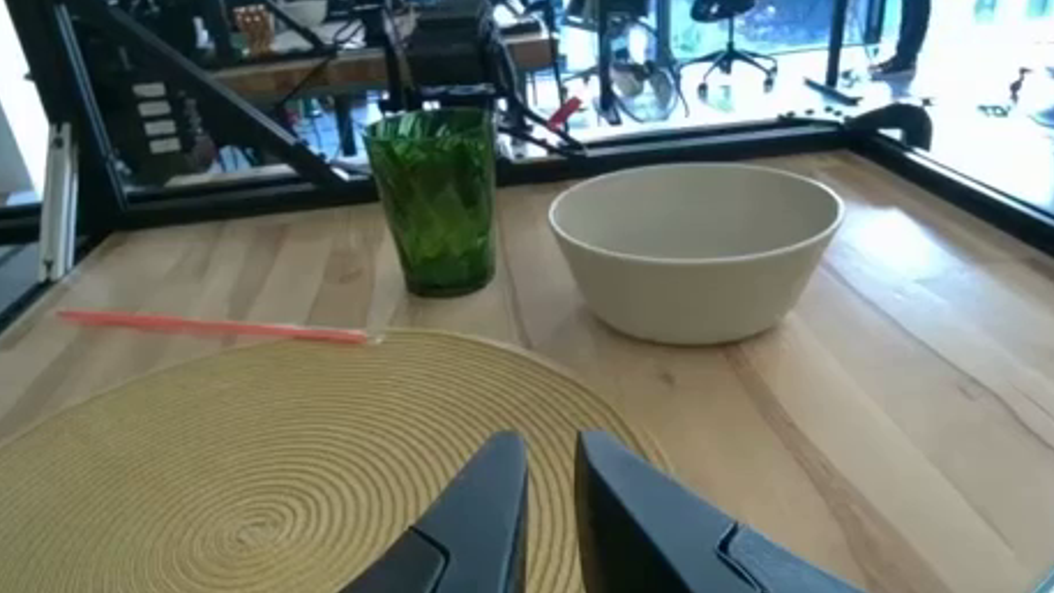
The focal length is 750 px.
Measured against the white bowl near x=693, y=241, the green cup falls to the left in the image.
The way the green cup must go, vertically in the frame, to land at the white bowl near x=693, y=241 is down.
